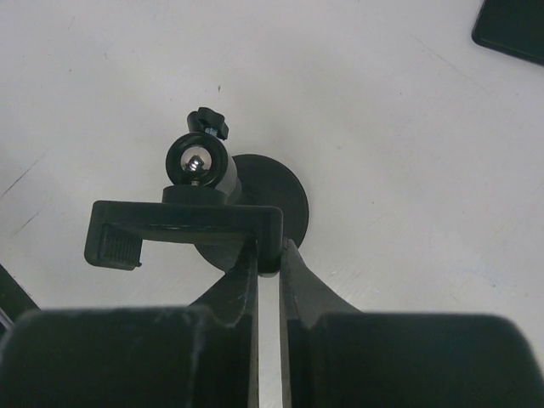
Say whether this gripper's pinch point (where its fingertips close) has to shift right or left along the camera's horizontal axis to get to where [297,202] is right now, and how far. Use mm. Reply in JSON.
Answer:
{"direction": "right", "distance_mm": 24}

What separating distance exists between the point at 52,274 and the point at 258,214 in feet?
0.925

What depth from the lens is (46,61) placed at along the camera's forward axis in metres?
0.349

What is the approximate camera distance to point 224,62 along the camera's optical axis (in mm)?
339

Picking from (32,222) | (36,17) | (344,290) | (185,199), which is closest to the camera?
(185,199)

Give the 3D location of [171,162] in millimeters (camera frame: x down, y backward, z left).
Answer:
(-20, -142, 44)

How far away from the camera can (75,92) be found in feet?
1.119

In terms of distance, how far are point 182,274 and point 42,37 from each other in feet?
0.979

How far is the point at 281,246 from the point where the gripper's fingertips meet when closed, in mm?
26

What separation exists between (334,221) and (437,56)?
19.9 centimetres

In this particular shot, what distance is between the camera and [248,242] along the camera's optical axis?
0.133 meters

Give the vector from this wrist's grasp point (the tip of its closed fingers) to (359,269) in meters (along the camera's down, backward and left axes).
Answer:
(0.038, -0.150, -0.079)

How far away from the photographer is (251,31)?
34.4 centimetres

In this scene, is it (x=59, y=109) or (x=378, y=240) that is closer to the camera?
(x=378, y=240)

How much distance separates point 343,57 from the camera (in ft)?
1.098

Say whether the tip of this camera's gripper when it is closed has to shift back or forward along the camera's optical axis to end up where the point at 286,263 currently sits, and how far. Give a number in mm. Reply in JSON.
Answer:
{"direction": "back", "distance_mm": 38}

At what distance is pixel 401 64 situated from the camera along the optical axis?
33.1 cm

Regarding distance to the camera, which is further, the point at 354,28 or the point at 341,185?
the point at 354,28

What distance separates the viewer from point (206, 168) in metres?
0.142

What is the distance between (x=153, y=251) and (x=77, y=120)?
15.9 centimetres

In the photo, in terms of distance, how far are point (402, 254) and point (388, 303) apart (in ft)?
0.151

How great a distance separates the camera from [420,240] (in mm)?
302

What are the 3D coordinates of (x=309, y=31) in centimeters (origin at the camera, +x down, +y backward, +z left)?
(-18.4, -34.1, -3.8)

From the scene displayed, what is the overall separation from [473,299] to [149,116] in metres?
0.351

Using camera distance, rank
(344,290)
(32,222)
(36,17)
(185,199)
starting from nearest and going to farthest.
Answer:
(185,199), (344,290), (32,222), (36,17)

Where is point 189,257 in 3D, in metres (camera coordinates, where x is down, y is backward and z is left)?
(0.046, -0.308, 0.078)

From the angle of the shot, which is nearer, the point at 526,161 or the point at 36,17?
the point at 526,161
